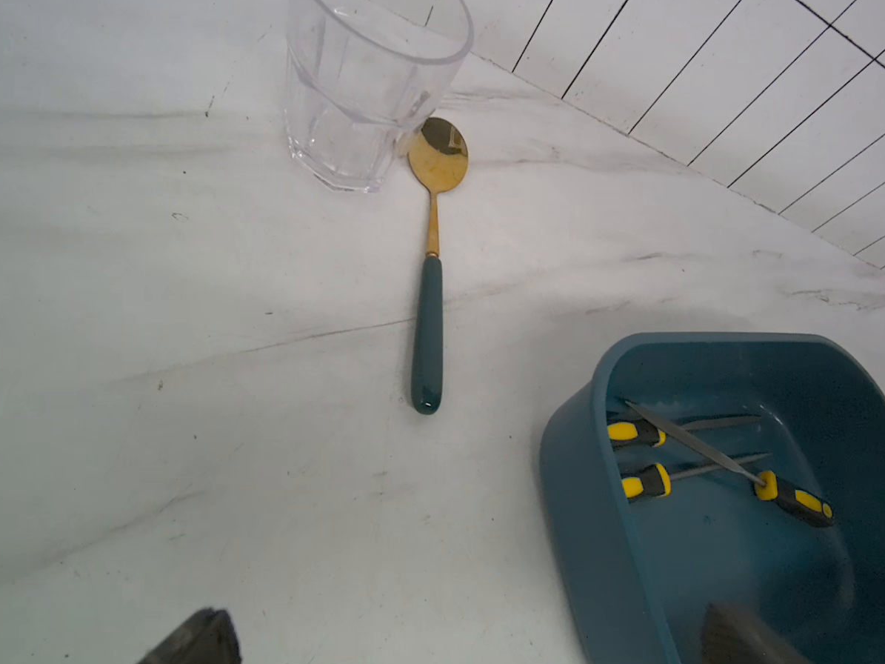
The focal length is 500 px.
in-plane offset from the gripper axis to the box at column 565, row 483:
Right: 5.0 cm, down: 6.5 cm.
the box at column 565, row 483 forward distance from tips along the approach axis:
11.1 cm.
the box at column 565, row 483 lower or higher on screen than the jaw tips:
Higher.
